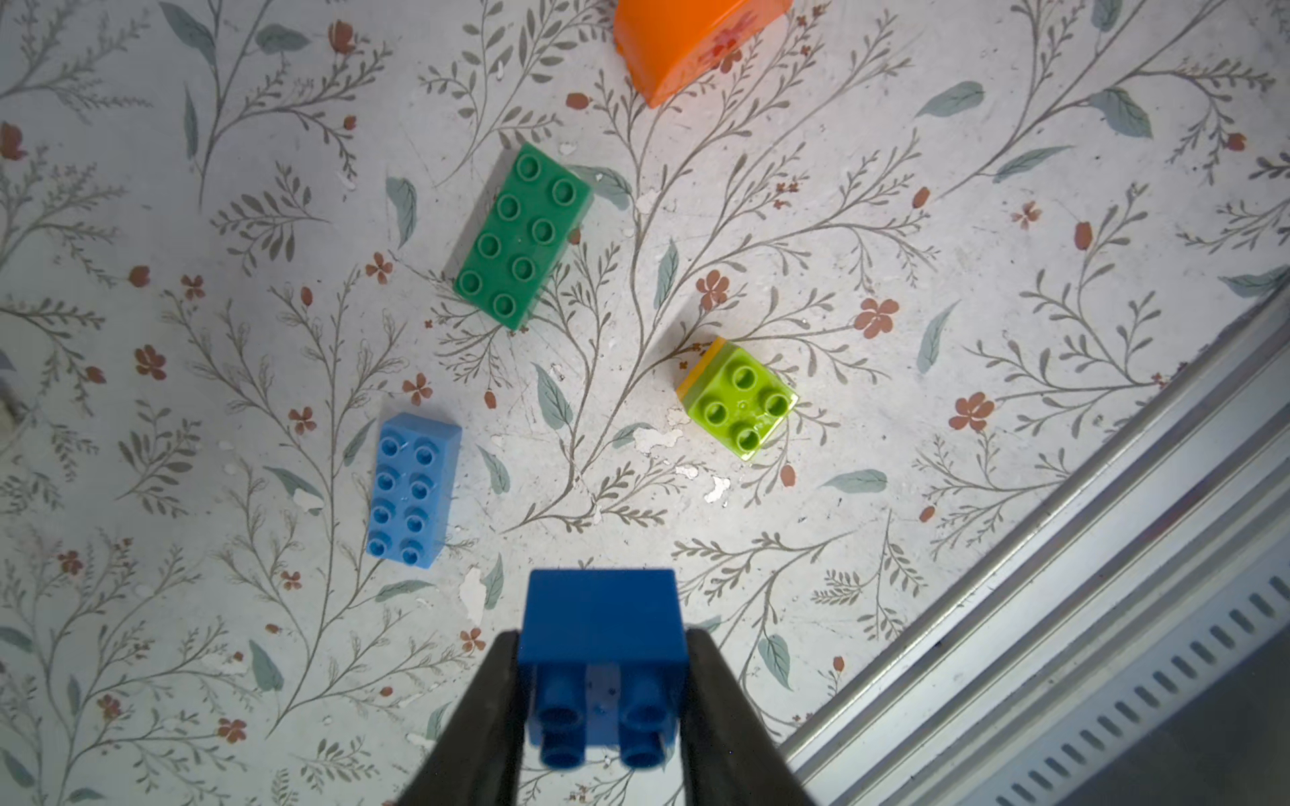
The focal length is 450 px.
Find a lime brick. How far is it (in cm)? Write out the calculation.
Position in the image: (741, 407)
Opposite edges: (707, 433), (762, 364)
Span in pixels = √((762 - 707)² + (433 - 364)²) = 88 px
Actual span ≈ 3.2 cm
Distance from the camera = focal length × actual span / span in pixels = 450 × 3.2 / 88 = 16.4 cm
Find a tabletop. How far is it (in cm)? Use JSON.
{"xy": [908, 489], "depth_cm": 21.2}
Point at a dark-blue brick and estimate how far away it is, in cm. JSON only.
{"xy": [600, 613], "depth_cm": 8.4}
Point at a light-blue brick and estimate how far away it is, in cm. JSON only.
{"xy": [414, 489], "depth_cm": 20.9}
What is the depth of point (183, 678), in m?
0.265
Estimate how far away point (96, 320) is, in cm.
22.0
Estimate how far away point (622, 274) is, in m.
0.200
